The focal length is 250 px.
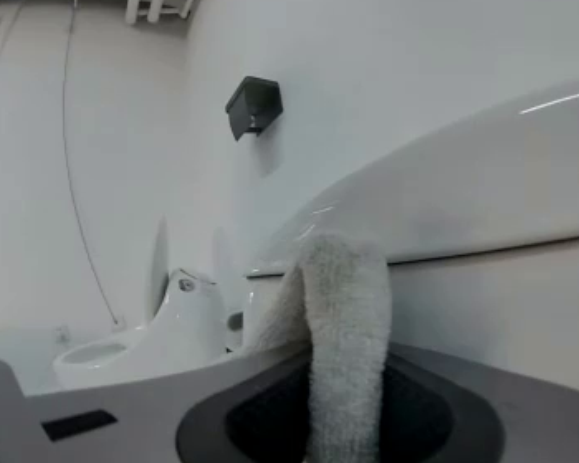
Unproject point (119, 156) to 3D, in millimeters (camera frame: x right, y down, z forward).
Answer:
(-1285, -535, 1710)

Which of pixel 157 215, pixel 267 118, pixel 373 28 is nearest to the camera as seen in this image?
pixel 373 28

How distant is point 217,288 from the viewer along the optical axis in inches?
40.63

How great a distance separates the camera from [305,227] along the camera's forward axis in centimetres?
73.0

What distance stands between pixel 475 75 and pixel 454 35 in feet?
0.303

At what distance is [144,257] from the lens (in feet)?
5.560

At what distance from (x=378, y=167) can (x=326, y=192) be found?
17.1cm

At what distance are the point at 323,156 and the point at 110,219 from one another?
1663 millimetres

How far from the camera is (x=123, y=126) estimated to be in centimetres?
174.4

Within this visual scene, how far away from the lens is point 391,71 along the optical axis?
42.4 cm

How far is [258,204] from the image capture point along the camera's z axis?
971 mm

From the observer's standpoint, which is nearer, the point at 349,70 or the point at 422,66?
the point at 422,66

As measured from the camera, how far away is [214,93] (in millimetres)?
1331

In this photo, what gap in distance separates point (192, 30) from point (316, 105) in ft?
6.985

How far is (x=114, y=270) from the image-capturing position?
1575 mm

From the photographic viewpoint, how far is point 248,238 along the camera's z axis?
108.6 centimetres

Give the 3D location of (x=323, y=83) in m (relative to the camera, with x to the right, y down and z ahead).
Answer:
(0.078, -0.393, 0.594)

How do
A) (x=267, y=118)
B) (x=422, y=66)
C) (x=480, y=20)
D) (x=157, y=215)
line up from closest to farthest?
(x=480, y=20) < (x=422, y=66) < (x=267, y=118) < (x=157, y=215)

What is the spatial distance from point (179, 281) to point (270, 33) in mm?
984

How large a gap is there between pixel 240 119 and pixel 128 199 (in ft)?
4.484

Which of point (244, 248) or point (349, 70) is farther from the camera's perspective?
point (244, 248)

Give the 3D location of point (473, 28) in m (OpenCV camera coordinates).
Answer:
(0.296, -0.347, 0.271)
